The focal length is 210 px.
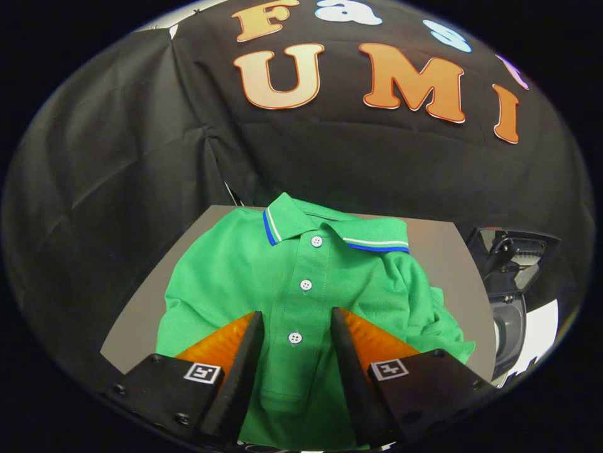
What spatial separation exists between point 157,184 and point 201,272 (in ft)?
2.401

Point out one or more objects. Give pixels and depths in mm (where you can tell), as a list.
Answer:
- grey table [448, 251]: 237 mm
- washing machine [508, 283]
- green polo shirt [292, 283]

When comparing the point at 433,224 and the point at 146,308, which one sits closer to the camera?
the point at 146,308

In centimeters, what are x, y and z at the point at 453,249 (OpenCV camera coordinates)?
(22.3, 3.5, 23.9)

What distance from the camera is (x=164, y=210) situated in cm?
72.7

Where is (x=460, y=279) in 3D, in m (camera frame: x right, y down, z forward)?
(0.198, 0.072, 0.192)

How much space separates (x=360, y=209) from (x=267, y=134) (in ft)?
1.881

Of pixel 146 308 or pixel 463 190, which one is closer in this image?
pixel 146 308

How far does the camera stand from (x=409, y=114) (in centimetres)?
56.3

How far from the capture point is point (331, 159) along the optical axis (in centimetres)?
80.5

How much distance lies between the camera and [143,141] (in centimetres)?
54.5

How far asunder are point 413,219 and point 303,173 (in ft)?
2.186

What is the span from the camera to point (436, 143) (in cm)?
60.3

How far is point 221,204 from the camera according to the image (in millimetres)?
992

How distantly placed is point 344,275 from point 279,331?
0.074 meters

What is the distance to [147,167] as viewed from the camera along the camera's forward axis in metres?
0.605

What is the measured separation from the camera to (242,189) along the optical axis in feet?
3.393

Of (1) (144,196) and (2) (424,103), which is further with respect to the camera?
(1) (144,196)
